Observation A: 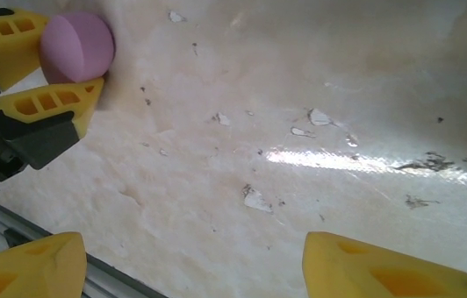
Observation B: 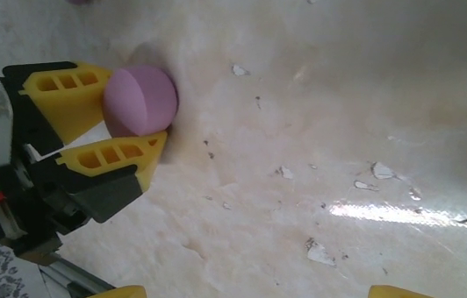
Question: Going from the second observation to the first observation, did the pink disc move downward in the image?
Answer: no

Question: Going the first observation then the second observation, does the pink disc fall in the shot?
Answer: yes

